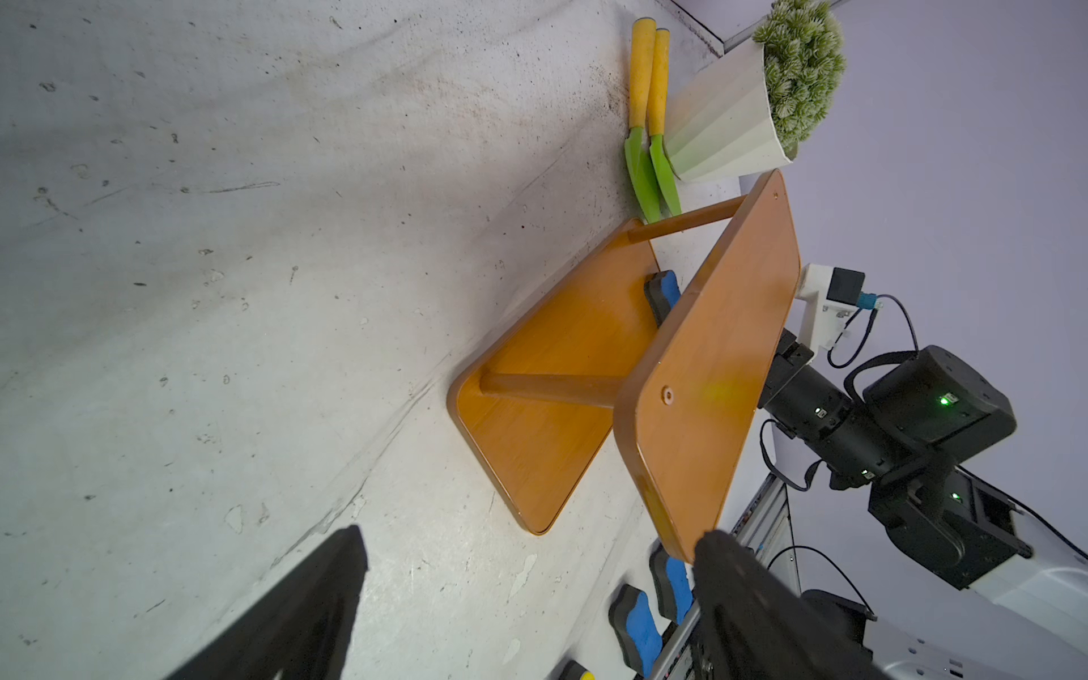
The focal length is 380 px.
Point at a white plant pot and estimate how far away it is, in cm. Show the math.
Pixel: (719, 126)
Endpoints: (666, 127), (768, 102)
Apparent span = sqrt((768 - 666)^2 + (127 - 102)^2) = 105 px
Actual span: about 11.2 cm
Depth = focal length * actual span / apparent span = 380 * 11.2 / 105 = 40.5 cm
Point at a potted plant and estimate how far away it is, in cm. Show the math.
Pixel: (753, 105)
Endpoints: (722, 57), (802, 141)
Apparent span = sqrt((802 - 722)^2 + (141 - 57)^2) = 116 px
Actual span: about 12.3 cm
Depth = focal length * actual span / apparent span = 380 * 12.3 / 116 = 40.3 cm
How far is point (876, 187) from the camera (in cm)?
56.9
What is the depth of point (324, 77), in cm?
21.8
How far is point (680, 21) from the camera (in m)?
0.547
